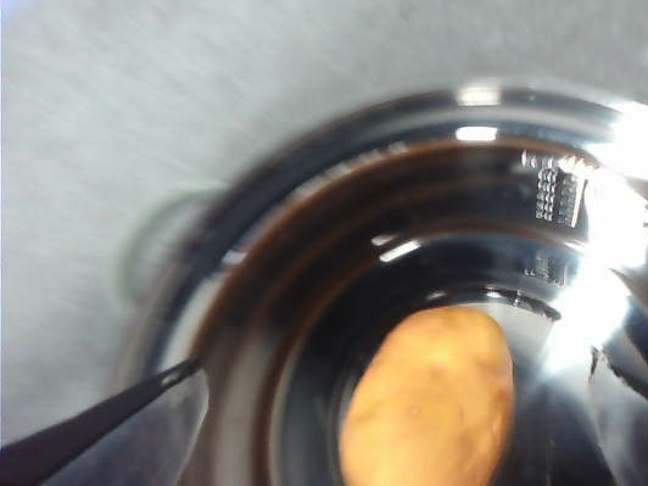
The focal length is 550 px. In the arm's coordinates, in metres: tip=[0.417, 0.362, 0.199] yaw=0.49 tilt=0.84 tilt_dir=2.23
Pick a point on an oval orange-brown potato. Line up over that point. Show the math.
Oval orange-brown potato: at (429, 417)
Going straight down, the gripper lands at: (430, 422)
Gap right in the image ≈ 0.000 m
Gap up in the image ≈ 0.001 m
Image right, in the arm's axes = (cos(yaw), sin(yaw)) = (cos(0.49), sin(0.49)) = (0.882, 0.471)
Image up, in the arm's axes = (-sin(yaw), cos(yaw)) = (-0.471, 0.882)
Move = gap right × image right + gap up × image up = 0.000 × (0.882, 0.471) + 0.001 × (-0.471, 0.882) = (0.000, 0.001) m
Goal = tip + move = (0.417, 0.362) + (0.000, 0.001) = (0.417, 0.363) m
Distance to move = √(0.000² + 0.001²) = 0.001 m
Lined up before moving (within 0.02 m)? 0.001 < 0.02, so yes
